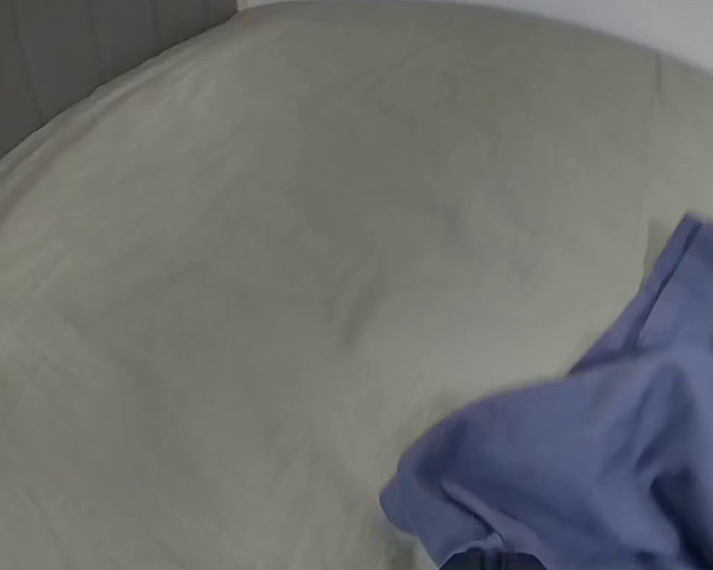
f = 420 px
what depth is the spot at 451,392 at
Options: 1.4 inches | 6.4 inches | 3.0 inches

6.4 inches

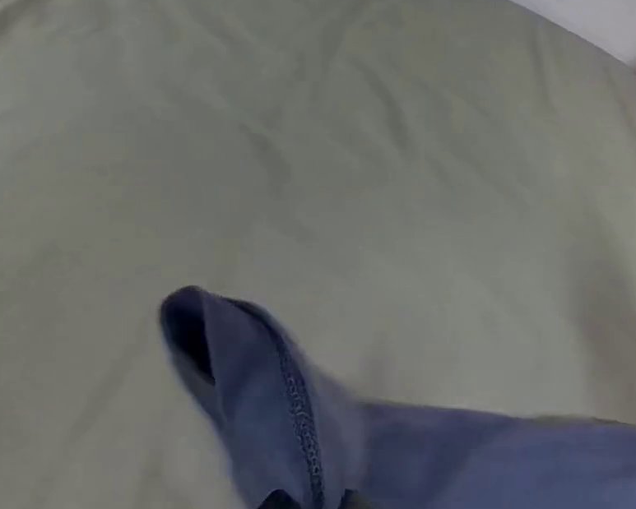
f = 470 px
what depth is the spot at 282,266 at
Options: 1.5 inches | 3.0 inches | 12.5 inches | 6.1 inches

12.5 inches

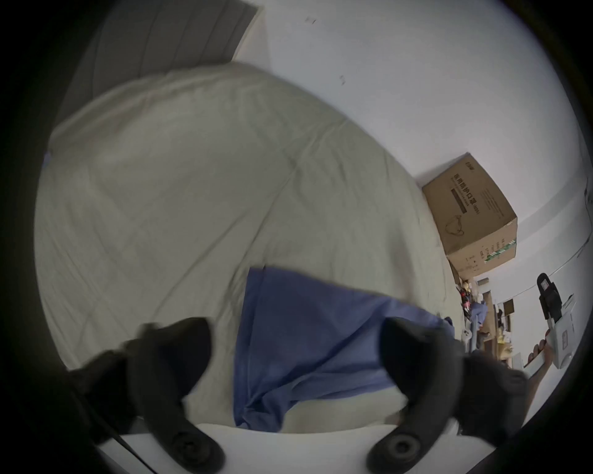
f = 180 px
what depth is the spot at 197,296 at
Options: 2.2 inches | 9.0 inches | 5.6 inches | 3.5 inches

5.6 inches

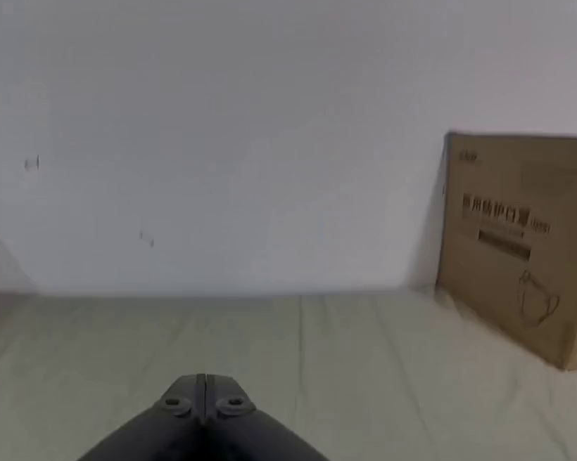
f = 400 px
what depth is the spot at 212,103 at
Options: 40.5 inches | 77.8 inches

40.5 inches

